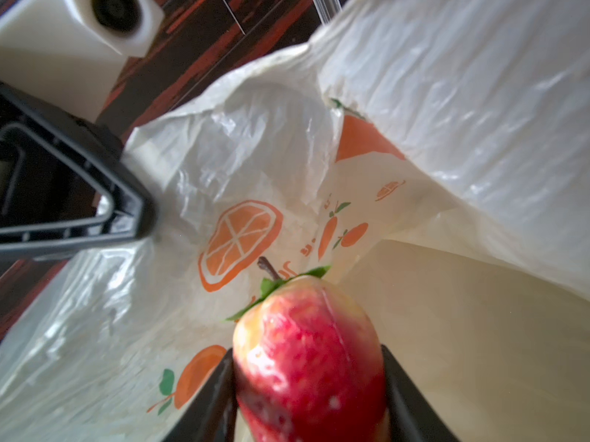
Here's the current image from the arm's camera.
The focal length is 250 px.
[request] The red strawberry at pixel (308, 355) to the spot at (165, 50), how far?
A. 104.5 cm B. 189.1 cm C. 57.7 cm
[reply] C
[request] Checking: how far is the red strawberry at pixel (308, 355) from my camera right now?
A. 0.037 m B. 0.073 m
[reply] B
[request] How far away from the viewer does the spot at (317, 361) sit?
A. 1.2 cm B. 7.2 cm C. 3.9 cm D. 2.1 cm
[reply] B
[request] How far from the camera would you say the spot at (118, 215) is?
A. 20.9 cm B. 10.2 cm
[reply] B
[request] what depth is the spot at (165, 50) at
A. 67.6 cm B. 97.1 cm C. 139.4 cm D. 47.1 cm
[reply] D
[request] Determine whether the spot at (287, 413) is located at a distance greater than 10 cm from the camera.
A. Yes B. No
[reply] B
